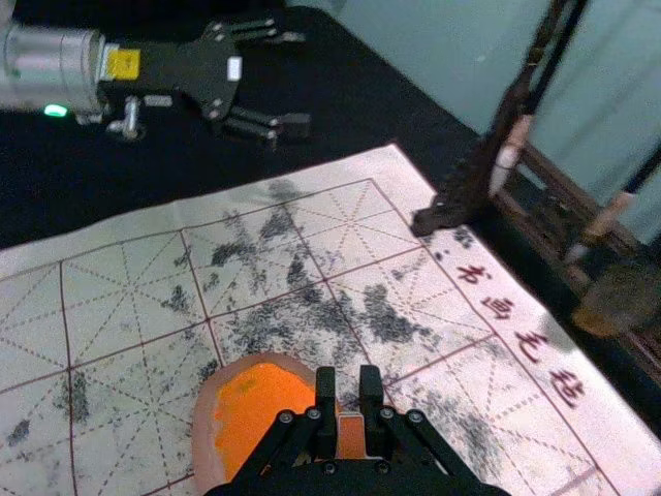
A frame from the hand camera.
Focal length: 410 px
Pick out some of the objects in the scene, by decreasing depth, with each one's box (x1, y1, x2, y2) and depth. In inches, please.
white calligraphy felt mat: [0, 146, 661, 496], 11.9 in
calligraphy brush: [489, 0, 588, 197], 11.5 in
orange round dish: [192, 353, 315, 494], 10.0 in
calligraphy brush: [563, 142, 661, 265], 9.2 in

